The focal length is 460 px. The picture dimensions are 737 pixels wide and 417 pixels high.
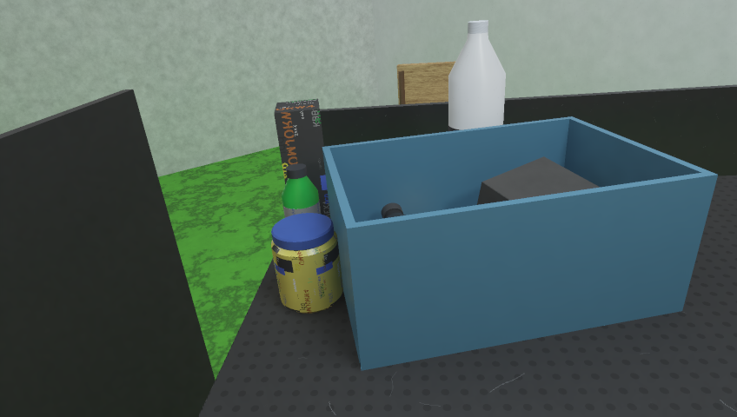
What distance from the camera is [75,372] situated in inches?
27.72

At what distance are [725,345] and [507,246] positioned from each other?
26.1 centimetres

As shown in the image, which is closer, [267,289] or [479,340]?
[479,340]

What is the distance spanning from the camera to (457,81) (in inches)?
27.80

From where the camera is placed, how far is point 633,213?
18.49 inches

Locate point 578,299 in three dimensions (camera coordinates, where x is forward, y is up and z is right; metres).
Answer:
(0.504, -0.099, 0.228)

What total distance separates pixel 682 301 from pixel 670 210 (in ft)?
0.424

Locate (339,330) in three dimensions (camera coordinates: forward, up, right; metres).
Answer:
(0.553, -0.146, -0.035)

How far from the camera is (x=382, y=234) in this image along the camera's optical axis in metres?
0.429

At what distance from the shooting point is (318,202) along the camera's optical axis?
0.701m

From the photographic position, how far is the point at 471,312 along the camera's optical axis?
1.592ft

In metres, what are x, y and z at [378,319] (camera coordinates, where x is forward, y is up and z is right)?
(0.468, -0.112, 0.010)

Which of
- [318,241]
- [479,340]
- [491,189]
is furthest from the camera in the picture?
[491,189]

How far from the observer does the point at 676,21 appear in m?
2.318

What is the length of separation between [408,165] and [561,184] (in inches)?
8.22

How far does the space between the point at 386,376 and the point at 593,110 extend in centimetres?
87.3

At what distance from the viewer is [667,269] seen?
509mm

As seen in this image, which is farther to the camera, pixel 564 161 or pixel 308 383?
pixel 564 161

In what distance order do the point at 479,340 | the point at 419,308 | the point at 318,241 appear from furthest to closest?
the point at 318,241, the point at 479,340, the point at 419,308

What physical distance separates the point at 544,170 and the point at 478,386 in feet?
1.028

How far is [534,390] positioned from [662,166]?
0.294 meters

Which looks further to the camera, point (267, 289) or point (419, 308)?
point (267, 289)

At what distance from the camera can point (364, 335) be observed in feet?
1.552
